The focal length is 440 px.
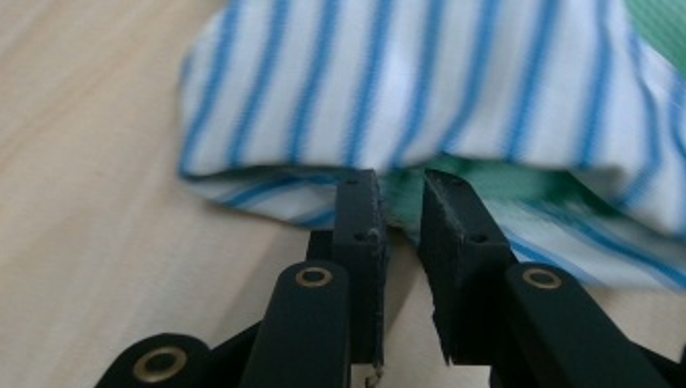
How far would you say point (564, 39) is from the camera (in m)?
0.10

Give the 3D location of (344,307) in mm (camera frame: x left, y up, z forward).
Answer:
(0, -16, 65)

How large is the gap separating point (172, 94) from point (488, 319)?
110 millimetres

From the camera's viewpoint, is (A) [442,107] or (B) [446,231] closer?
(B) [446,231]

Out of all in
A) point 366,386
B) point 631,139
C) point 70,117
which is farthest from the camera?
point 70,117

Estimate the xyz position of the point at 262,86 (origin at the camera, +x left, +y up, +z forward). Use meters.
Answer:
(0.021, 0.029, 0.119)

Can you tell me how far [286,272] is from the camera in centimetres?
7.3

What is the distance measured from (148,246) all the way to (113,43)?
67mm

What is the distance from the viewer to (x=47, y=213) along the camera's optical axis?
12.4cm

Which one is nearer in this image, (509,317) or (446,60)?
(509,317)

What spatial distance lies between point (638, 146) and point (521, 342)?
0.06 metres

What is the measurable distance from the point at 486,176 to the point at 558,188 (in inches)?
1.00

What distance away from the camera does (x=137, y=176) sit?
12.7 cm

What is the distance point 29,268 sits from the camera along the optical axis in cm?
11.9

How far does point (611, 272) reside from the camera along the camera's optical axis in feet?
0.33

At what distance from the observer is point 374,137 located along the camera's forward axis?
105mm

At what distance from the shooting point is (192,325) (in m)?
0.12

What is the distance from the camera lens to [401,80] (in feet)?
0.36

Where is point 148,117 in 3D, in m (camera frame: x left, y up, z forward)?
(0.058, 0.023, 0.133)

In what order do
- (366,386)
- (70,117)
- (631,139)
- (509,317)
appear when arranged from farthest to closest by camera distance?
(70,117)
(366,386)
(631,139)
(509,317)

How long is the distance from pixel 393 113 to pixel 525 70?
3.2cm

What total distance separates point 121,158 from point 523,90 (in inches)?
4.31
